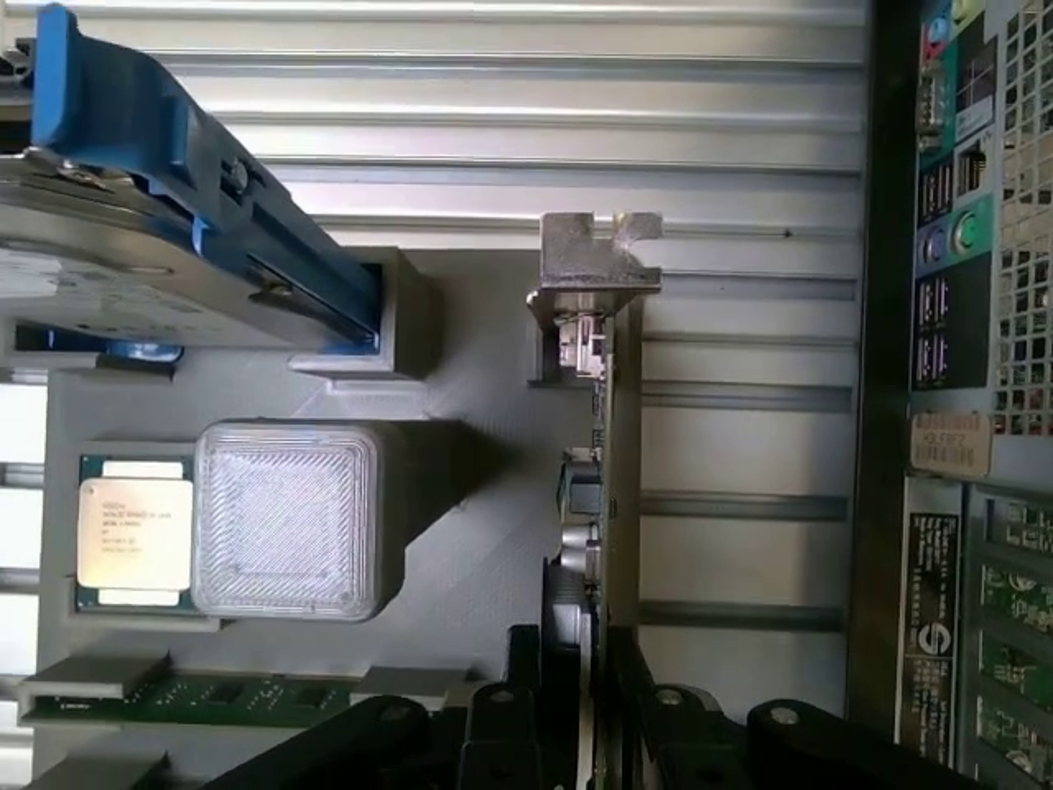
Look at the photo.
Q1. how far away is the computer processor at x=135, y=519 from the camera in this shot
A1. 21.1 centimeters

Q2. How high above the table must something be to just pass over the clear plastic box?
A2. 14.0 centimeters

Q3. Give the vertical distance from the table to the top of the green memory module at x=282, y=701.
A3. 2.3 centimeters

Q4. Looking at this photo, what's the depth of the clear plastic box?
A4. 8.4 centimeters

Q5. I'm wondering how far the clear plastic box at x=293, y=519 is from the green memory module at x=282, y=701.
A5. 15.8 centimeters

